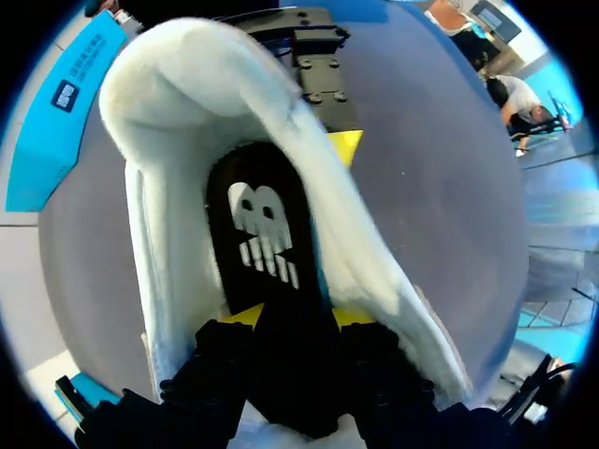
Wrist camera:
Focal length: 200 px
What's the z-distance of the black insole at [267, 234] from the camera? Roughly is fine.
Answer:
0.10 m
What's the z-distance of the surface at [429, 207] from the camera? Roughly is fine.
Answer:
0.14 m
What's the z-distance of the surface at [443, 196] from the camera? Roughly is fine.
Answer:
0.14 m
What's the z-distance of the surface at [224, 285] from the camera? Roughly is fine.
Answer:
0.10 m
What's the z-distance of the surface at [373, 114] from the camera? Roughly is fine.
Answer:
0.14 m
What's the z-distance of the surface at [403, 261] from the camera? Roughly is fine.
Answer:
0.14 m
